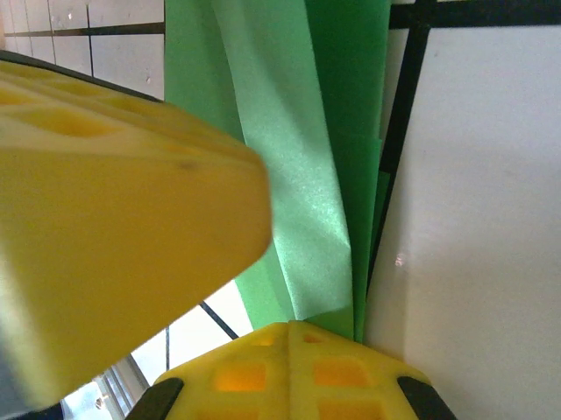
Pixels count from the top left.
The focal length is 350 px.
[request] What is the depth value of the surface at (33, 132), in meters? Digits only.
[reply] 0.039
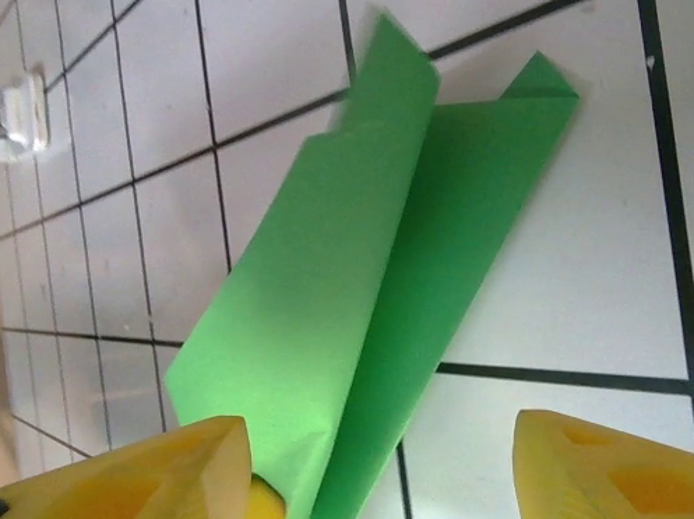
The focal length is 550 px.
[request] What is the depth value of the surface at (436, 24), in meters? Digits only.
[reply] 0.169
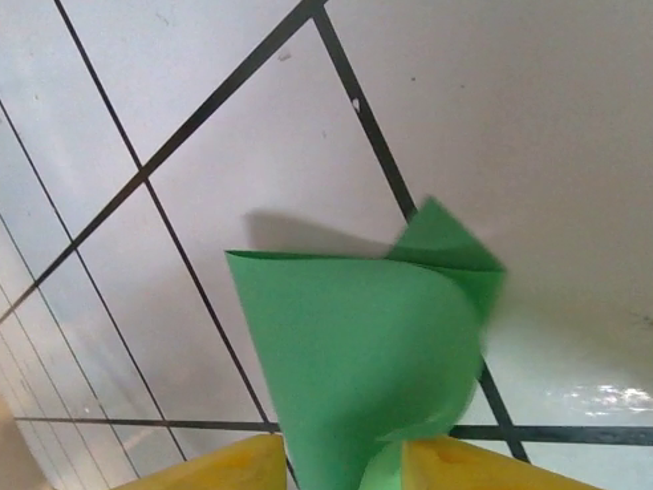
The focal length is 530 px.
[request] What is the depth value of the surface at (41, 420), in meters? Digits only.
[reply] 0.513
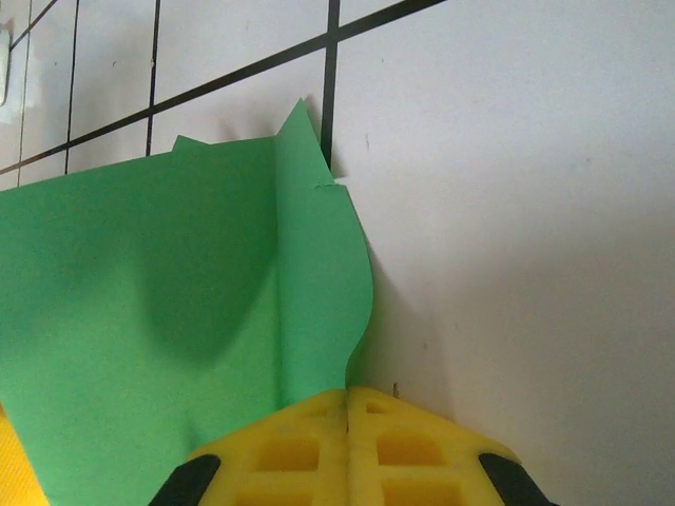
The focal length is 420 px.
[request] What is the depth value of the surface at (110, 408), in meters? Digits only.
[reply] 0.101
